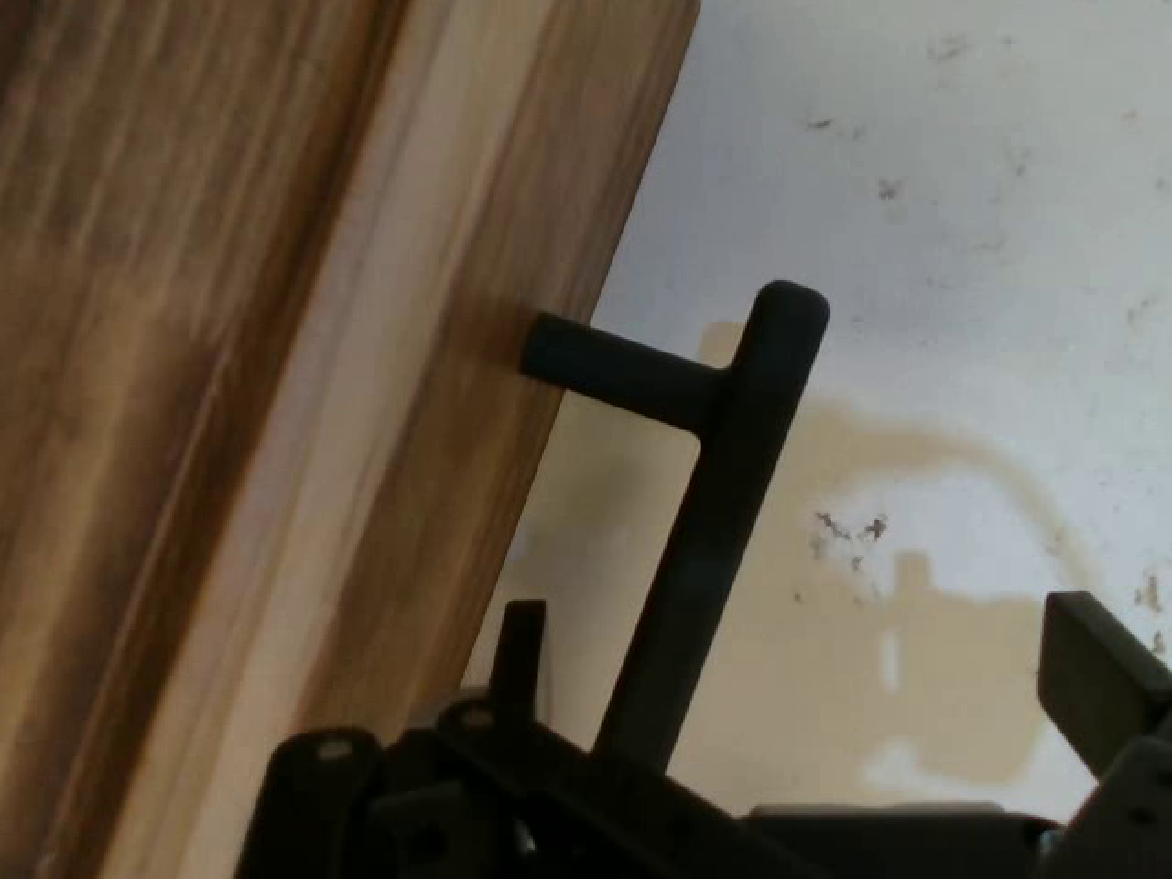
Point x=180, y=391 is 13.5 cm above the floor.
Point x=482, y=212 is 11.7 cm above the floor.
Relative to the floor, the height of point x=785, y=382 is 6.9 cm.
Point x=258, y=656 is 12.0 cm above the floor.
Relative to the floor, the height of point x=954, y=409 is 0.0 cm.
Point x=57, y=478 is 13.8 cm above the floor.
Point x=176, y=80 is 13.7 cm above the floor.
